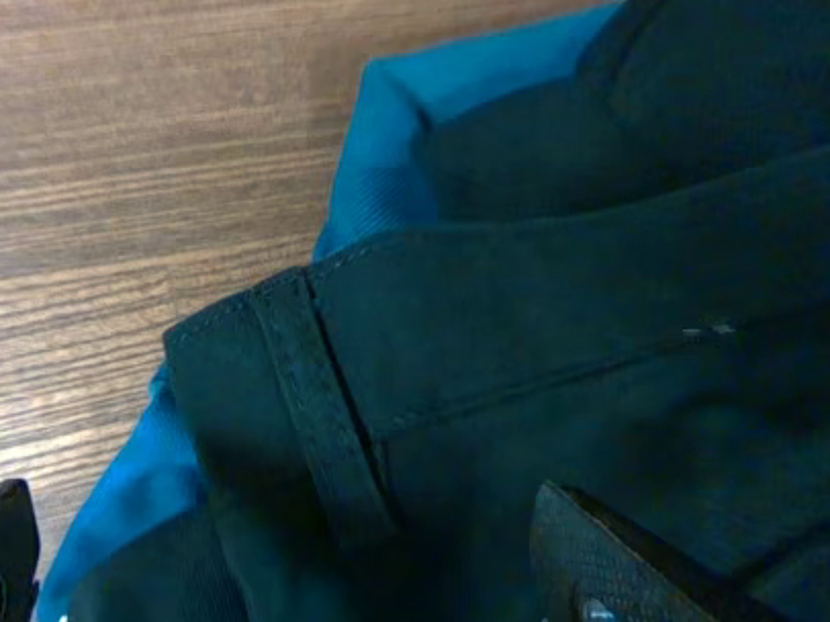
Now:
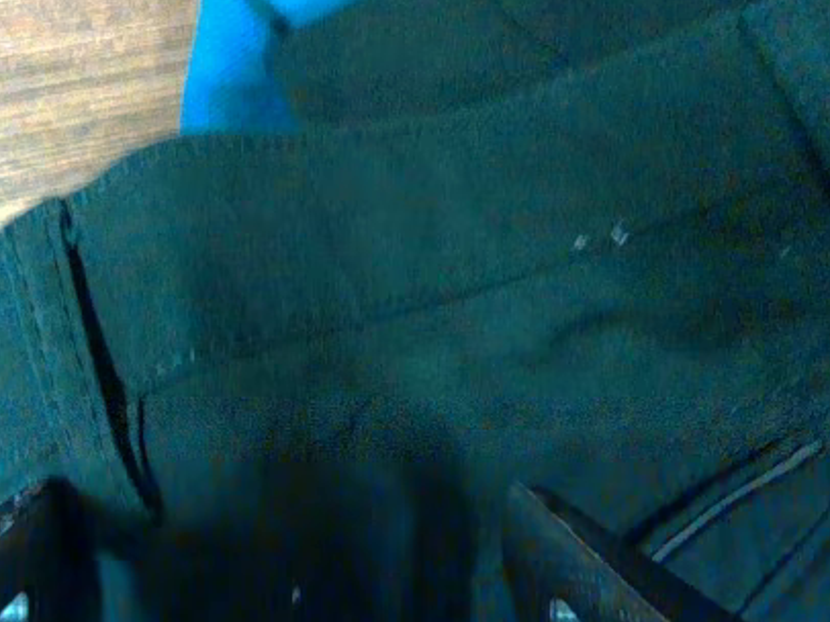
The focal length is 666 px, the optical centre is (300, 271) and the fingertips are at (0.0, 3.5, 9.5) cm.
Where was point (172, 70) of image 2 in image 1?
[321, 142]
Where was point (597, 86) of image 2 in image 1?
[706, 201]
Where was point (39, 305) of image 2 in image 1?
[296, 358]
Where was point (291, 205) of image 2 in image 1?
[481, 289]
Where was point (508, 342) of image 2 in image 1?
[638, 412]
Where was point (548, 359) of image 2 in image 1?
[670, 427]
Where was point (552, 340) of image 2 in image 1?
[673, 412]
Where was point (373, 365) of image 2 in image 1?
[543, 425]
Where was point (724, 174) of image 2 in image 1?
[815, 283]
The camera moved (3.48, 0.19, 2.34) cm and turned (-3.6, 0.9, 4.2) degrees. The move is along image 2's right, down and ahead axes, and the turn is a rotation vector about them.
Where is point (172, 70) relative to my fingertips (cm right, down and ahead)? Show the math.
Match in image 1: (321, 142)
Lens distortion: small
With the camera's turn undone = (321, 142) rotated by (3.6, -0.9, -4.2) degrees = (300, 97)
Disparity in x = 300 − 172 = 128 px
Pixels from centre = 300 − 300 = 0 px
Depth = (focal length × move right − pixels from centre × move ahead) / disparity = (666 × 3.48 − 0 × 2.34) / 128 = (2317.68 − 0) / 128 = 2317.68 / 128 = 18.1 cm
Right of the camera = (x − centre x) × depth / focal length = (172 − 300) × 18.1 / 666 = -3.5 cm
Down from the camera = (y − centre y) × depth / focal length = (70 − 271) × 18.1 / 666 = -5.5 cm
From the fingertips = (right, down, depth) − fingertips = (-3.5, -5.5, 18.1) − (0.0, 3.5, 9.5) = (-3.5, -9.0, 8.6) cm
Between the fingers? no
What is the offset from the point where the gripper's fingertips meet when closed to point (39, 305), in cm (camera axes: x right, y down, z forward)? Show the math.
Match in image 1: (296, 358)
Lens distortion: small
With the camera's turn undone = (296, 358) rotated by (3.6, -0.9, -4.2) degrees = (290, 316)
Disparity in x = 290 − 39 = 251 px
Pixels from centre = 290 − 300 = -10 px
Depth = (focal length × move right − pixels from centre × move ahead) / disparity = (666 × 3.48 − (-10) × 2.34) / 251 = (2317.68 − (-23.4)) / 251 = 2341.08 / 251 = 9.3 cm
Right of the camera = (x − centre x) × depth / focal length = (39 − 300) × 9.3 / 666 = -3.6 cm
Down from the camera = (y − centre y) × depth / focal length = (305 − 271) × 9.3 / 666 = 0.5 cm
From the fingertips = (right, down, depth) − fingertips = (-3.6, 0.5, 9.3) − (0.0, 3.5, 9.5) = (-3.6, -3.0, -0.2) cm
Between the fingers? no
